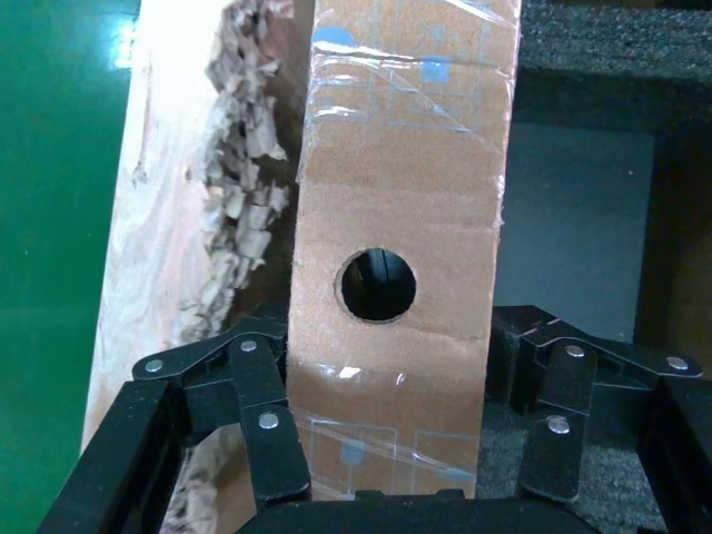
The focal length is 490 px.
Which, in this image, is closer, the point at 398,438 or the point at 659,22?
the point at 398,438

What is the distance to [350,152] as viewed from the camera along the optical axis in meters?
0.125

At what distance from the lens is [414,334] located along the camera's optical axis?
0.126 metres

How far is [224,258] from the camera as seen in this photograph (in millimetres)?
157

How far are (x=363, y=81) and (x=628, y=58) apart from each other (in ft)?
0.736

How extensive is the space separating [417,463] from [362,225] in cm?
6.4

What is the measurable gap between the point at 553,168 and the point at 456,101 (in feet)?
0.914

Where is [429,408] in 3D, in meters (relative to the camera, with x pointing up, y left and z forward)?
(-0.037, -0.019, 0.126)

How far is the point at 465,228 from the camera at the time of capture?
12.4 centimetres

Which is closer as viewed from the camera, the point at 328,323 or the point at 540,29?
the point at 328,323

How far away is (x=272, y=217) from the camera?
172 millimetres

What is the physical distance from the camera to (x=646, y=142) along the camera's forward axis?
0.361m

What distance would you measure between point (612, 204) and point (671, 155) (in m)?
0.056

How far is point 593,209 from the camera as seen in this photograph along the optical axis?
14.44 inches

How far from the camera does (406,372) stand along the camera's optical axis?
0.414ft

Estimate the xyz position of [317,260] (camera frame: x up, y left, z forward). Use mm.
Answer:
(2, 10, 126)

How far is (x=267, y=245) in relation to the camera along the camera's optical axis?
6.61 inches

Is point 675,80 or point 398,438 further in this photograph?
point 675,80

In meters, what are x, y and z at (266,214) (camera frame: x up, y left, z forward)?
(0.019, 0.032, 0.170)

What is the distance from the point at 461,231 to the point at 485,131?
26 mm

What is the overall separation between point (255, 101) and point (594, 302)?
1.012ft
